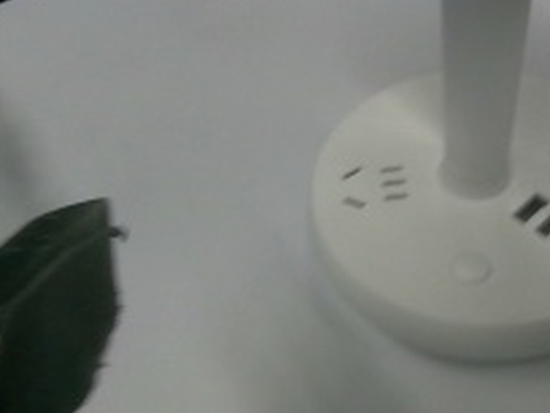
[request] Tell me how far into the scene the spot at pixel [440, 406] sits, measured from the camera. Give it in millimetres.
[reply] 183 mm.
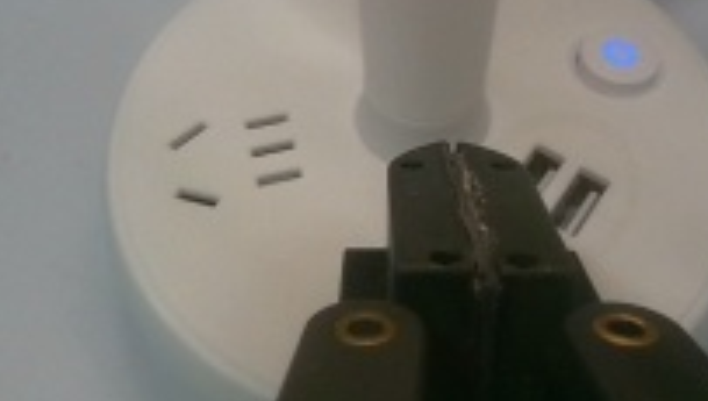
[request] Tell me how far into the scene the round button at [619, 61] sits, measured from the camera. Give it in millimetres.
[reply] 141 mm.
